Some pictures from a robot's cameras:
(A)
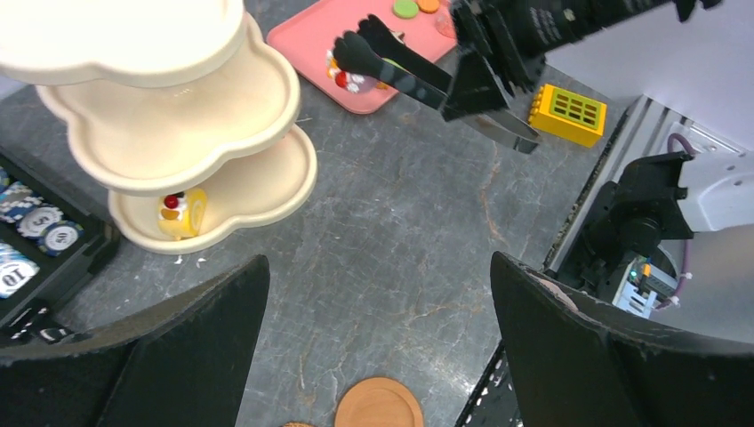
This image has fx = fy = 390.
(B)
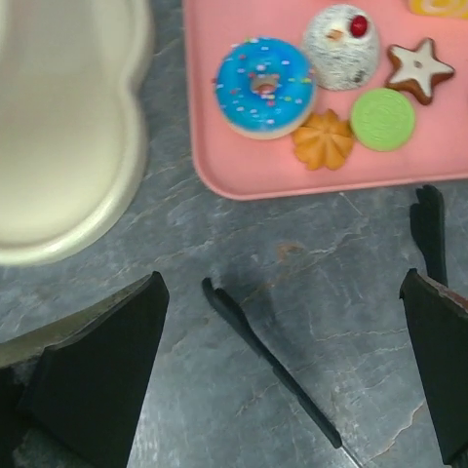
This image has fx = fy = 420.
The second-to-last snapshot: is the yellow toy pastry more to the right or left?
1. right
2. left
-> 2
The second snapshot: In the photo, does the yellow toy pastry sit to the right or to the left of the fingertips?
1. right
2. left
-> 1
